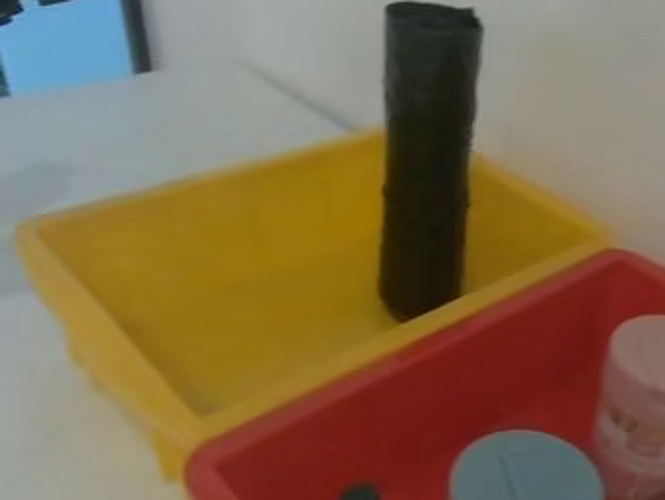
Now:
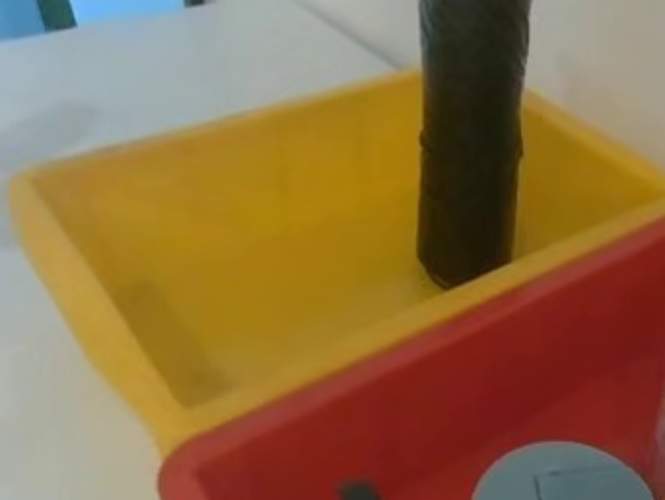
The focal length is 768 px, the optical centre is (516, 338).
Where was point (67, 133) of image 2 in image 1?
[40, 190]
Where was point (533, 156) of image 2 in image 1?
[478, 206]
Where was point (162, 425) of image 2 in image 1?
[180, 431]
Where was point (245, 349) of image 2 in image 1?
[228, 379]
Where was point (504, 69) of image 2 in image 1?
[456, 133]
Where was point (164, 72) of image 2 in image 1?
[128, 134]
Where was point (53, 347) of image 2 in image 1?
[48, 382]
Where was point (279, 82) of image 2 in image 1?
[238, 142]
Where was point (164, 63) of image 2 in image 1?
[127, 125]
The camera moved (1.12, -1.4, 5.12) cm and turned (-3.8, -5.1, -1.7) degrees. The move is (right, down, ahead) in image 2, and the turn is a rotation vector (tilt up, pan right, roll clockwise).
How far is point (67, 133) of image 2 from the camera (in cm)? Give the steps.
In image 1: (40, 190)
Lens distortion: too large to triangulate
Depth ~ 46.4 cm
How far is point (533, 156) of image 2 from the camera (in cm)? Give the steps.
In image 1: (478, 206)
Lens distortion: small
Without the rotation = (478, 206) rotated by (3.8, 5.1, 1.7) degrees = (551, 153)
Disparity in x = 551 - 533 = 18 px
Pixels from centre = 551 - 516 = 35 px
Depth = (focal length * move right - pixels from centre * move ahead) / disparity = (768 * 1.12 - 35 * 5.12) / 18 = (860.16 - 179.2) / 18 = 680.96 / 18 = 37.8 cm
